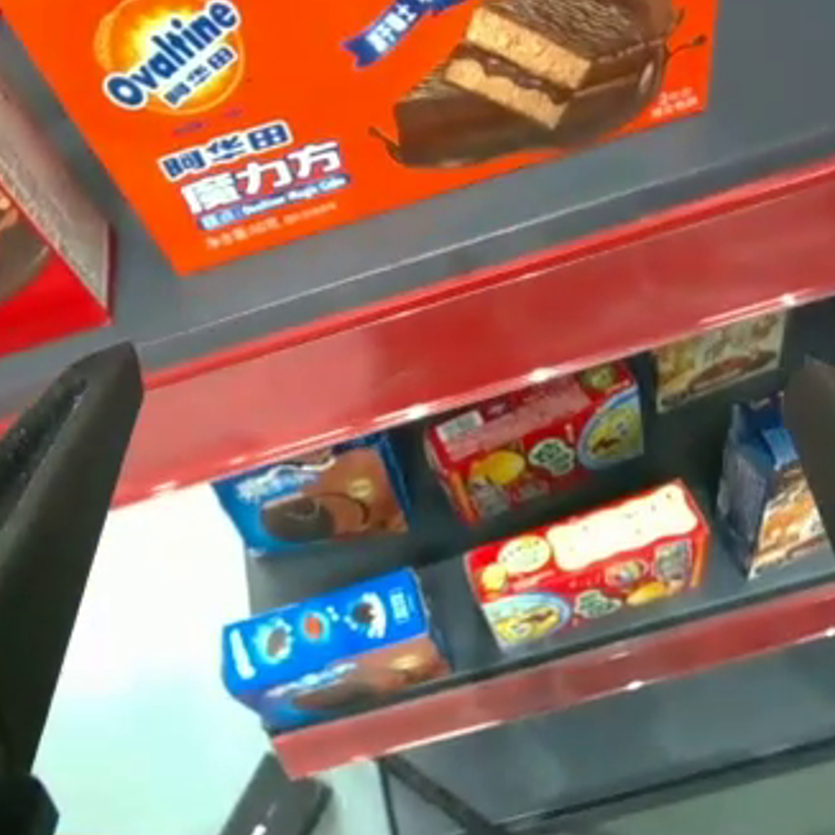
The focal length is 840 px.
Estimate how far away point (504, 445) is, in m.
0.626
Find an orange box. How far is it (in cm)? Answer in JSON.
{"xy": [312, 90], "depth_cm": 24.1}
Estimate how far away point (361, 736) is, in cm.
64.9
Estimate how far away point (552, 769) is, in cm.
102.9
